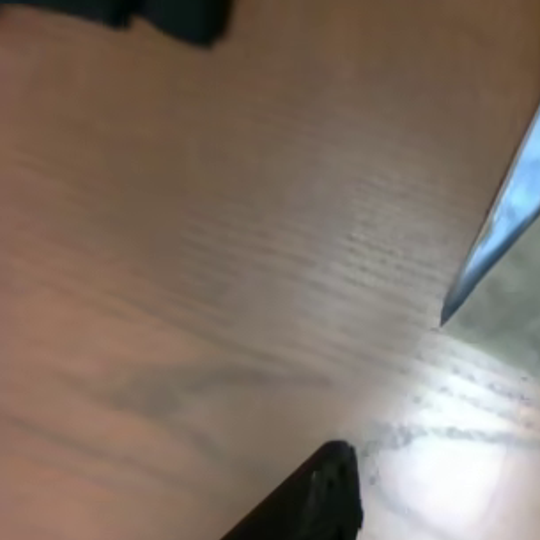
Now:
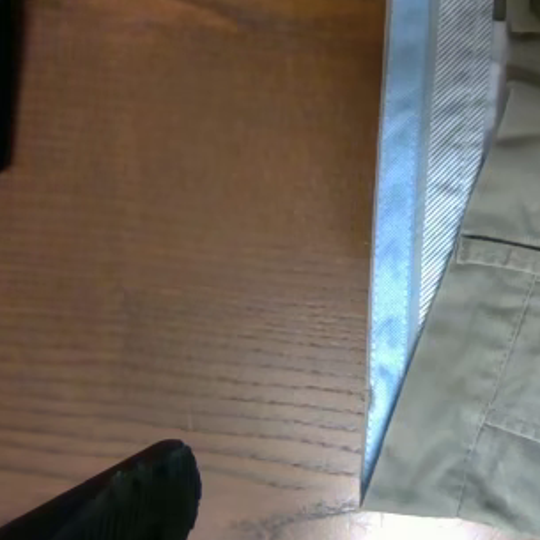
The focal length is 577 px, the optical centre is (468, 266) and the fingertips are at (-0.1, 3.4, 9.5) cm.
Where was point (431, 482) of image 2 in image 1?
[521, 329]
